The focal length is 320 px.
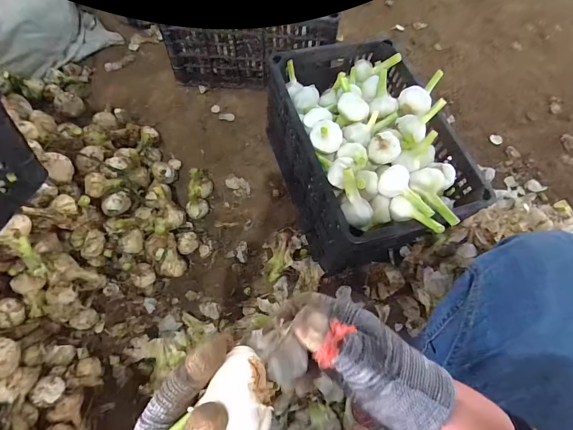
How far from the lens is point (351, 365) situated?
207 millimetres

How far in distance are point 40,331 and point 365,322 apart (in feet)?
1.962

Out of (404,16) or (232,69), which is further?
(404,16)

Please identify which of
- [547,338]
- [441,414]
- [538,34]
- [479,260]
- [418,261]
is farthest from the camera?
[538,34]

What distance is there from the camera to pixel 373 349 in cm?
20.9

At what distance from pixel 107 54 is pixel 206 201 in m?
0.580

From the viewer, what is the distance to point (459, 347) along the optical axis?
35.1 centimetres

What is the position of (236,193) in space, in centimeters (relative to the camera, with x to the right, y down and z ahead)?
(-12.4, -5.2, 77.8)

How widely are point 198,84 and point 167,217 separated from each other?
1.367 ft

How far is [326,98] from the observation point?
2.260ft

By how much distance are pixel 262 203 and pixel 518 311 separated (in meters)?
0.554

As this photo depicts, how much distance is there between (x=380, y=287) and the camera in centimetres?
69.6

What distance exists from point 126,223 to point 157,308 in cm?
18.5

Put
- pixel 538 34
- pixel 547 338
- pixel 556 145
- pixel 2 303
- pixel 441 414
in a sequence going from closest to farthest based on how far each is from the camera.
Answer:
pixel 441 414 → pixel 547 338 → pixel 2 303 → pixel 556 145 → pixel 538 34

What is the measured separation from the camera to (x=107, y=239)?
64.7 centimetres

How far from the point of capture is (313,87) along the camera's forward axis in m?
0.689

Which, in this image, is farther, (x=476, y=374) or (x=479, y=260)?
(x=479, y=260)

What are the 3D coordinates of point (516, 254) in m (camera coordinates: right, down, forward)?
(0.257, 0.044, 0.352)

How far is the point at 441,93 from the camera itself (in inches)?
39.60

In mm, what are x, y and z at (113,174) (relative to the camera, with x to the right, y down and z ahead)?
(-360, -84, 654)

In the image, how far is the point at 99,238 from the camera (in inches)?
24.16

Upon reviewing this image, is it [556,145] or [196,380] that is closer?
[196,380]

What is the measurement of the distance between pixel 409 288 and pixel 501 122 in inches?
24.63
